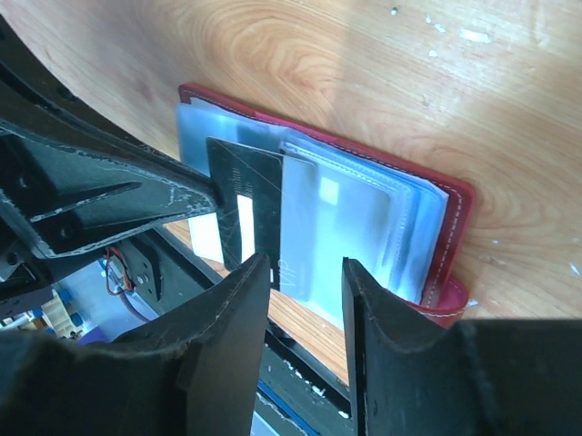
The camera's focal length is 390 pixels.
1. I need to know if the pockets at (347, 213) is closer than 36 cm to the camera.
Yes.
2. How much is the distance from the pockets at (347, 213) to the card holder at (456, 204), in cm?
4.5 cm.
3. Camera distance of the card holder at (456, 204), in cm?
13.2 cm.
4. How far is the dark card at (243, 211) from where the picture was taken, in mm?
193 mm.
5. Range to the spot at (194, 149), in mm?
199 mm.
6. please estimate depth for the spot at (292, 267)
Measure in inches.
7.8 in.
